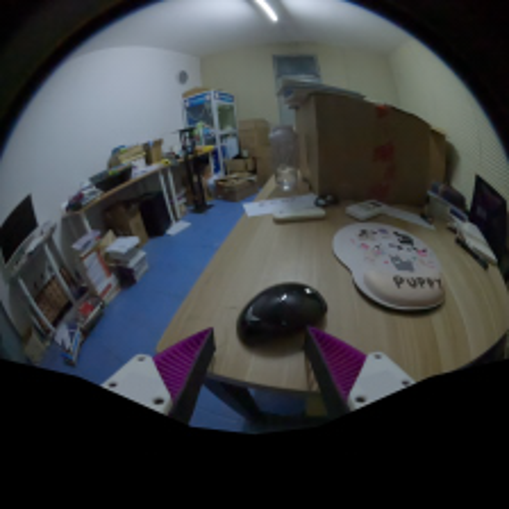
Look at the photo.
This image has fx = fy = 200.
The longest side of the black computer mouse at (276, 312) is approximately 10.0 centimetres.
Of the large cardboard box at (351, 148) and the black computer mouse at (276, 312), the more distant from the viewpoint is the large cardboard box.
